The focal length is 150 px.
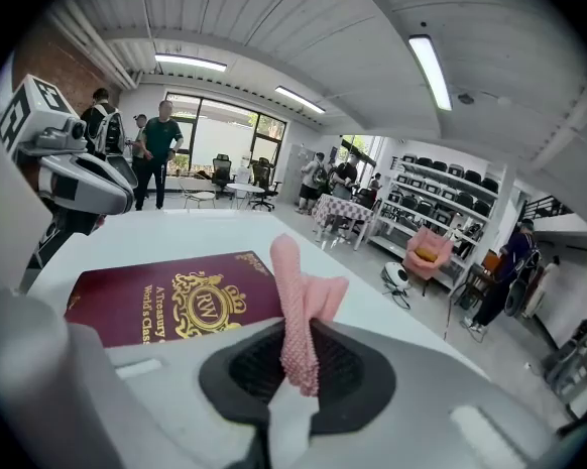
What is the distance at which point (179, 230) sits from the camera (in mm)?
333

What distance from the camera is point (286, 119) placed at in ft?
13.707

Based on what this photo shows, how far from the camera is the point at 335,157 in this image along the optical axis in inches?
219.18

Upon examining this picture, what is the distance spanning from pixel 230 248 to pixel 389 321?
355mm

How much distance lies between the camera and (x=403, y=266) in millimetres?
2033

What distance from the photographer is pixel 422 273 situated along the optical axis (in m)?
1.782

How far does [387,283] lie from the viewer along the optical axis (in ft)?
5.956

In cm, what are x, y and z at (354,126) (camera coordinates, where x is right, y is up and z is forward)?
(175.3, 321.0, 379.1)

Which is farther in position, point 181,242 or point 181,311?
point 181,242

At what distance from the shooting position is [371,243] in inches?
133.44

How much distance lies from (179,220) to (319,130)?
5746 millimetres

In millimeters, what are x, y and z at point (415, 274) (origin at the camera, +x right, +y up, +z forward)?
(2212, -717, 2248)

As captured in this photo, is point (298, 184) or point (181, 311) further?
point (298, 184)

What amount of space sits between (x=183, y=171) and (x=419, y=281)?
6.056 meters

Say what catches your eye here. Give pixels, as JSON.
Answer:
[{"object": "pink cloth", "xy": [303, 288]}]

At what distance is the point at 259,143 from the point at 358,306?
5247 millimetres

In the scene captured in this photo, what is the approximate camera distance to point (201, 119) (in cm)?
327.9

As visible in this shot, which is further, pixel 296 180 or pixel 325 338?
pixel 296 180
